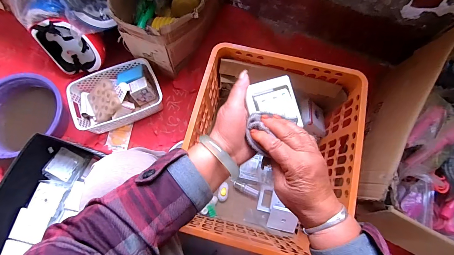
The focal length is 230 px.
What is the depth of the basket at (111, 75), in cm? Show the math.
Edges: (69, 112), (158, 81)
Actual size ≈ 33.4 cm
Size in pixels = sqrt((158 - 69)^2 + (112 - 81)^2) = 94 px
Depth = focal length * actual size / size in pixels = 230 * 33.4 / 94 = 81.7 cm
